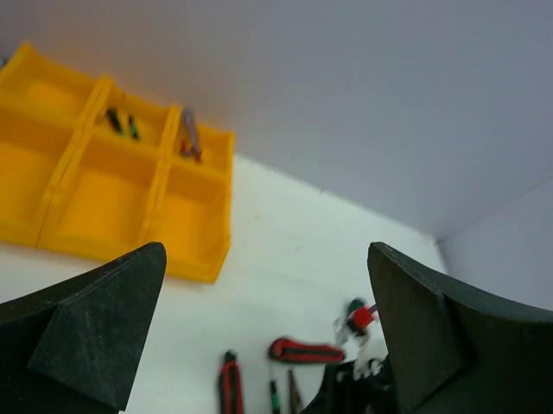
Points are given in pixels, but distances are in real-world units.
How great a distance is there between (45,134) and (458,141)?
78.8cm

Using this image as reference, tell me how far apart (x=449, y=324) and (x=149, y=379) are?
441 millimetres

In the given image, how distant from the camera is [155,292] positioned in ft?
0.46

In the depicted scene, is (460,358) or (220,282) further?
(220,282)

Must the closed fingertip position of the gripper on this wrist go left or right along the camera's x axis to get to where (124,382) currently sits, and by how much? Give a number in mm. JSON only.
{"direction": "left", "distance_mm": 45}

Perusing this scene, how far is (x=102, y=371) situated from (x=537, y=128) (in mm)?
910

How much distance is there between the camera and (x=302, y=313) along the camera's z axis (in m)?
0.61

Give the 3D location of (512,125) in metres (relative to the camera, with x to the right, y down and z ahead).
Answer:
(0.505, -0.187, 0.720)

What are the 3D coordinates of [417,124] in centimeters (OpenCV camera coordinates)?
(29.5, -18.6, 71.3)

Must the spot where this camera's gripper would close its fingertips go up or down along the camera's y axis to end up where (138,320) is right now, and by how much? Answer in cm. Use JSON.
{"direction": "down", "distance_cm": 2.3}

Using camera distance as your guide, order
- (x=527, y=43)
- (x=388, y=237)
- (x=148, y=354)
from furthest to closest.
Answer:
(x=388, y=237) > (x=527, y=43) > (x=148, y=354)

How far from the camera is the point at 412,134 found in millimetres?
734

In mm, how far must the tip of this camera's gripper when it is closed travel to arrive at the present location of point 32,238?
389

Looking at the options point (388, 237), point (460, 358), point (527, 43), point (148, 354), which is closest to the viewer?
point (460, 358)

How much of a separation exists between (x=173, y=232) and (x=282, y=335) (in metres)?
0.25

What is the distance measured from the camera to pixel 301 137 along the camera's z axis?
0.73 metres

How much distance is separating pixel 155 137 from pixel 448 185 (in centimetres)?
71.5

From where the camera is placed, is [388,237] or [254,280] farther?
[388,237]

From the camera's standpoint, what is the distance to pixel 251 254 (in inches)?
24.42

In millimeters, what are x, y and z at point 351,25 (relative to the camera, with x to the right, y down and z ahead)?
(119, -307, 550)

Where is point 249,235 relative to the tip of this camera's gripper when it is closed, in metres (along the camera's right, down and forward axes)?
(-0.050, 0.029, 0.493)

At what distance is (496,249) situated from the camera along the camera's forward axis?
0.91m

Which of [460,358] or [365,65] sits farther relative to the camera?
[365,65]

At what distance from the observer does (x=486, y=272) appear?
0.92m

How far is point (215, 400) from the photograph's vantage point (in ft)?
1.48

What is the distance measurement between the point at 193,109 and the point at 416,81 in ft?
1.42

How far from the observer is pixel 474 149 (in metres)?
0.77
